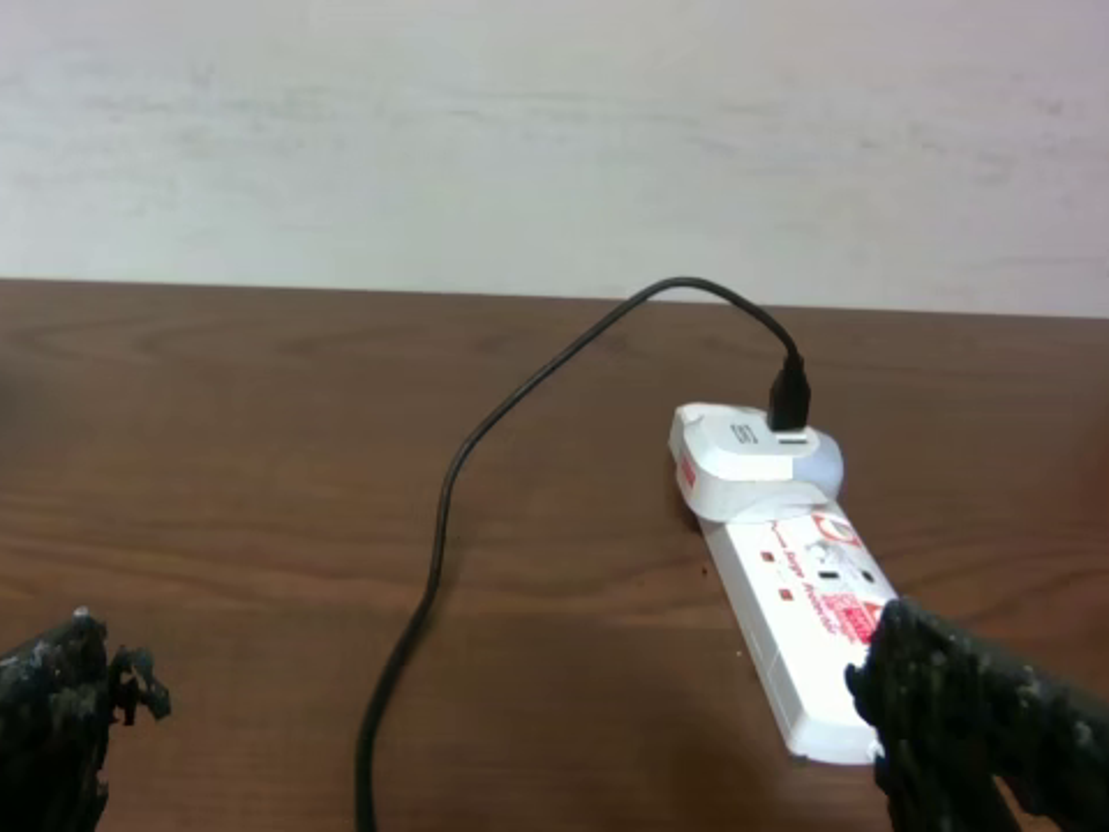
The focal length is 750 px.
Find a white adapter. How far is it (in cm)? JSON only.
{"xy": [809, 590], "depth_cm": 30.8}
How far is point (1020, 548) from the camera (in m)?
0.37
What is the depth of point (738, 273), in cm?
61.3
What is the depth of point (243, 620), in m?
0.32
